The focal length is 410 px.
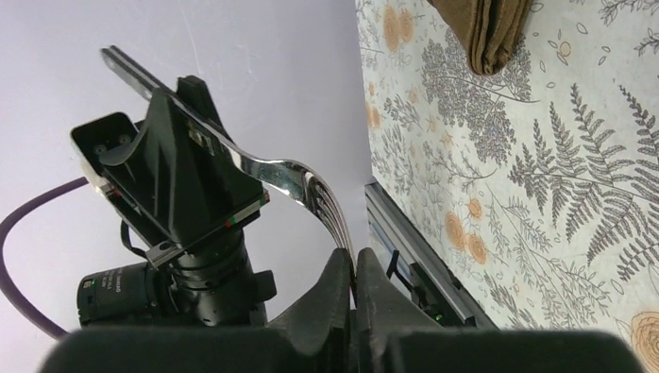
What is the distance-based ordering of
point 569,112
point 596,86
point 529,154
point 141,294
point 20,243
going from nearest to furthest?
point 596,86, point 569,112, point 529,154, point 141,294, point 20,243

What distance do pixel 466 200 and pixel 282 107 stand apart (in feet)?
1.13

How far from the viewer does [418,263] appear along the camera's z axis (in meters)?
0.51

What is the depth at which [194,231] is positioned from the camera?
0.757 ft

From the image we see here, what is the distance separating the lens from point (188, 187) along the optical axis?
0.21m

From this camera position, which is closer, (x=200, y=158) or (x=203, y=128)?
(x=203, y=128)

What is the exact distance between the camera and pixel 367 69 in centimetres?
54.3

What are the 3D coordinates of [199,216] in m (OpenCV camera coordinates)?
(-0.070, 0.017, 0.228)

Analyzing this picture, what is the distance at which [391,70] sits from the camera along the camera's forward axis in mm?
461

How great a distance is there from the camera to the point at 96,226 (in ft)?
2.02

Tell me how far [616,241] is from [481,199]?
0.13 metres

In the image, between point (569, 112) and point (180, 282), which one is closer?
point (569, 112)

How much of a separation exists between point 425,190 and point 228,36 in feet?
1.09

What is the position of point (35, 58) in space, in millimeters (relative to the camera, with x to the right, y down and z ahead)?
(-350, -153, 517)

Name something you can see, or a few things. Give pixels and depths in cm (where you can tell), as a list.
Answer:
- folded napkin (482, 14): 22.2 cm
- fork (276, 173)

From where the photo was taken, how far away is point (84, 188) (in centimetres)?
59.0

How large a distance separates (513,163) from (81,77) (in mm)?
522

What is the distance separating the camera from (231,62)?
22.44 inches
